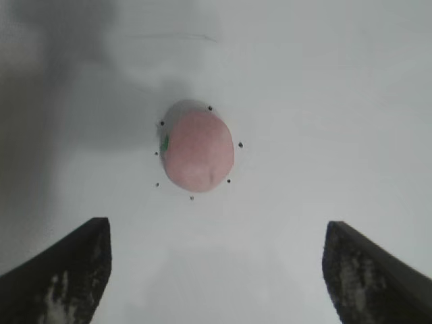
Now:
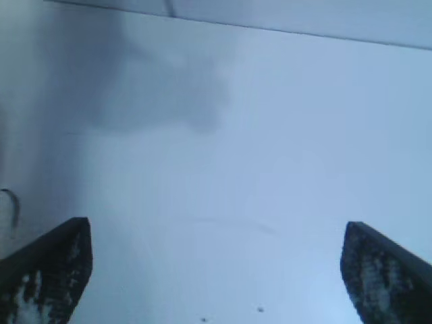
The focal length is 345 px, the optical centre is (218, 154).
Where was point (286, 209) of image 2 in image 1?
[231, 16]
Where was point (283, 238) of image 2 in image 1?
[230, 42]
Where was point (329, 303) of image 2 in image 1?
[275, 95]
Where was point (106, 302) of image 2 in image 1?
[76, 116]
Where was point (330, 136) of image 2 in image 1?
out of view
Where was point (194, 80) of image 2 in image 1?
out of view
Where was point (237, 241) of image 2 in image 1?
[188, 50]
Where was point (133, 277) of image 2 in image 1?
[98, 92]
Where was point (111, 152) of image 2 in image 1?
out of view
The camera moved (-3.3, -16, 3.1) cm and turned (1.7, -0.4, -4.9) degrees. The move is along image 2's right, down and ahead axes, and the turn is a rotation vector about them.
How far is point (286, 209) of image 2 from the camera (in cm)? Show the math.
Match in image 1: (231, 16)
Lens distortion: small
With the camera's turn undone = (231, 16) rotated by (-1.7, 0.4, 4.9) degrees = (244, 29)
Disparity in y = 29 − 209 = -180 px
Pixels from centre = 29 − 154 = -125 px
Depth = (focal length × move down − pixels from centre × move ahead) ÷ disparity = (345 × (-16) − (-125) × 3.1) ÷ (-180) = (-5520 − (-387.5)) ÷ (-180) = -5132.5 ÷ (-180) = 28.5 cm
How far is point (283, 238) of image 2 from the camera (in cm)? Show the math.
Match in image 1: (230, 42)
Lens distortion: small
With the camera's turn undone = (230, 42) rotated by (-1.7, 0.4, 4.9) degrees = (241, 55)
Disparity in y = 55 − 238 = -183 px
Pixels from centre = 55 − 154 = -99 px
Depth = (focal length × move down − pixels from centre × move ahead) ÷ disparity = (345 × (-16) − (-99) × 3.1) ÷ (-183) = (-5520 − (-306.9)) ÷ (-183) = -5213.1 ÷ (-183) = 28.5 cm
